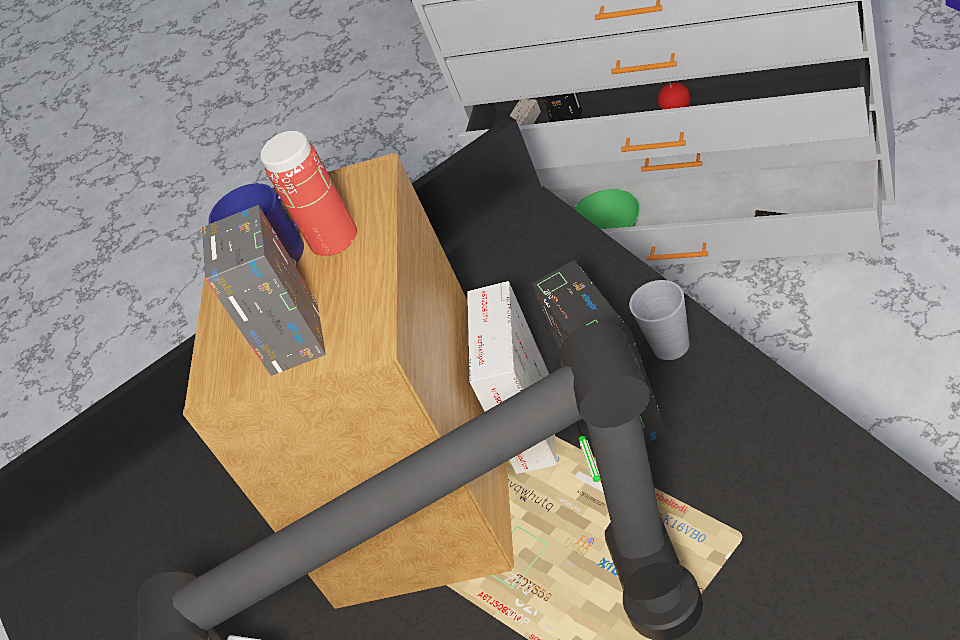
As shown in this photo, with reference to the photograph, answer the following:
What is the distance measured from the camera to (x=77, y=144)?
3.952 meters

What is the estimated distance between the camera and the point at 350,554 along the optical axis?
1.634 metres

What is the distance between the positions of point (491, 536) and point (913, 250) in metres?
1.409

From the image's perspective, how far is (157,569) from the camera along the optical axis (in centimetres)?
187.0

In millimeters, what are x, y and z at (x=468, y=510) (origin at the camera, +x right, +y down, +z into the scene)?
(-14, 232, 1576)

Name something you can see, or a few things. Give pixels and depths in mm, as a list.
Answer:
- cup (660,306): 1828 mm
- screwdriver (588,456): 1746 mm

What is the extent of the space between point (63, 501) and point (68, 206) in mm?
1916

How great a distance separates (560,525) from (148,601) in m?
0.568

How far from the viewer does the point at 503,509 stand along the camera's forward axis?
67.01 inches

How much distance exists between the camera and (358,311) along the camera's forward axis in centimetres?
144.5

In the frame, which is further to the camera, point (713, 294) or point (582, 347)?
point (713, 294)

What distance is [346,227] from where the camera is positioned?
59.29 inches

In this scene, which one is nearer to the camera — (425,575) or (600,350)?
(600,350)

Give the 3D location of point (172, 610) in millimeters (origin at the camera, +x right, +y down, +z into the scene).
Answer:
(-320, 302, 1345)

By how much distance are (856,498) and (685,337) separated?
1.118ft

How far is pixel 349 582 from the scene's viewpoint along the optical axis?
1.680 meters

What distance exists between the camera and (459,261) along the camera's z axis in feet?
6.902

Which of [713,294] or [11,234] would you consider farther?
[11,234]
